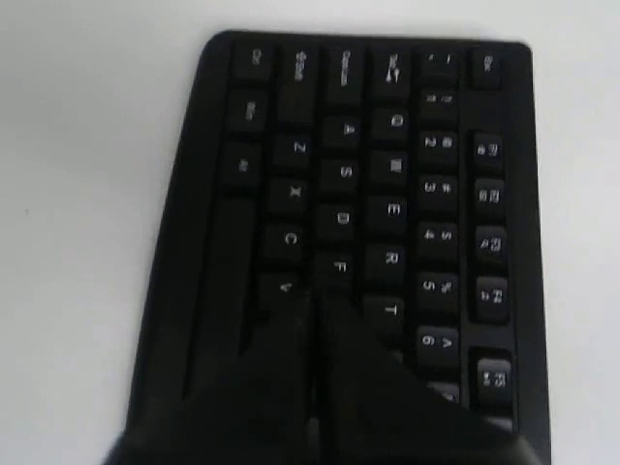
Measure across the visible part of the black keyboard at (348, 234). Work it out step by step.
Real span: about 14.2 cm
Opposite edges: (164, 217), (540, 253)
Span in the image = sqrt((540 - 164)^2 + (253 - 217)^2) = 378 px
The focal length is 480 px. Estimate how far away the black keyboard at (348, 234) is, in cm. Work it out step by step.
Depth = focal length * real span / span in the image = 480 * 14.2 / 378 = 18.0 cm
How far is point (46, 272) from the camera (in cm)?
19.4
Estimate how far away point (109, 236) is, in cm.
19.8
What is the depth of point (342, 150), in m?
0.188
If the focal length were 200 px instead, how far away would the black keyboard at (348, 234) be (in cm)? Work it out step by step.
Depth = focal length * real span / span in the image = 200 * 14.2 / 378 = 7.5 cm
